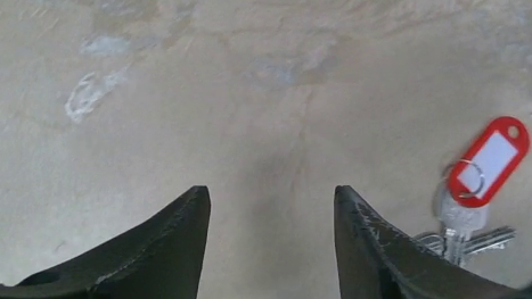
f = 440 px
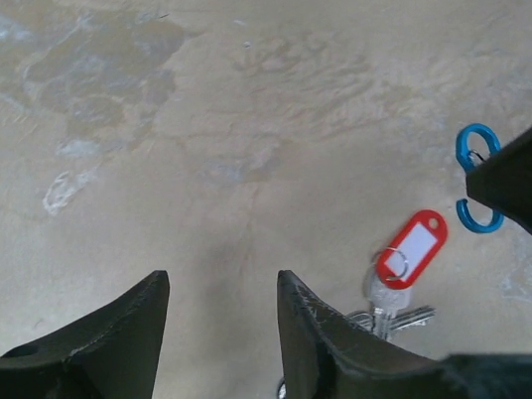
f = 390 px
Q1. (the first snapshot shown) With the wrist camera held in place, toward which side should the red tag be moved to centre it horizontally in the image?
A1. Left.

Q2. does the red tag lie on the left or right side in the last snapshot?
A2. Right.

